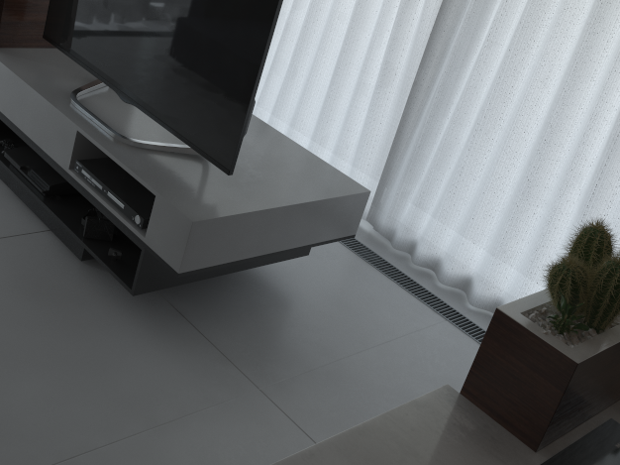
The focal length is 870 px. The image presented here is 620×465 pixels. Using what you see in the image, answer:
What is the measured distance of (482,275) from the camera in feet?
12.4

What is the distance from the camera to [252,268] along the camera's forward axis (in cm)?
333

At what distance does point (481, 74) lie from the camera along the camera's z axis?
3.68 metres

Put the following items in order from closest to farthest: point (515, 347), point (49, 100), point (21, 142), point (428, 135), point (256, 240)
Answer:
1. point (515, 347)
2. point (256, 240)
3. point (49, 100)
4. point (21, 142)
5. point (428, 135)

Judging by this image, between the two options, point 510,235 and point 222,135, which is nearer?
point 222,135

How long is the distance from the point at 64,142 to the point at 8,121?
16.3 inches

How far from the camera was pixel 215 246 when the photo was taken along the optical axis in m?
2.81

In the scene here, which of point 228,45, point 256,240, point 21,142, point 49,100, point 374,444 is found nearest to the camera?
point 374,444

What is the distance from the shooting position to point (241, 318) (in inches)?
127

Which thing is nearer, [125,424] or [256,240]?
[125,424]

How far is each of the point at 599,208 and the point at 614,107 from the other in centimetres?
38

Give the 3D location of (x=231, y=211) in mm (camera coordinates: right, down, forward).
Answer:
(-252, -66, 2804)

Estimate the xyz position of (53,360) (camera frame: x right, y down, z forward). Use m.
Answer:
(-0.79, 0.39, 2.71)

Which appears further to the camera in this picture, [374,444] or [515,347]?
[515,347]

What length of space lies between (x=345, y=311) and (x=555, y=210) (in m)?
0.91

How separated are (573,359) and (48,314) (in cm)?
182

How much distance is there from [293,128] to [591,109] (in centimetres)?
155

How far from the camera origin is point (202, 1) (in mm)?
2802

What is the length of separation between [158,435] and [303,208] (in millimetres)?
910

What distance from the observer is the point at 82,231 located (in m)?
3.16

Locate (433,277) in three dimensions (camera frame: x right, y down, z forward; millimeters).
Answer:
(542, 190, 3998)

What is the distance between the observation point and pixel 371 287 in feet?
12.3

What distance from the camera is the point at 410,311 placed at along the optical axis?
3660 millimetres
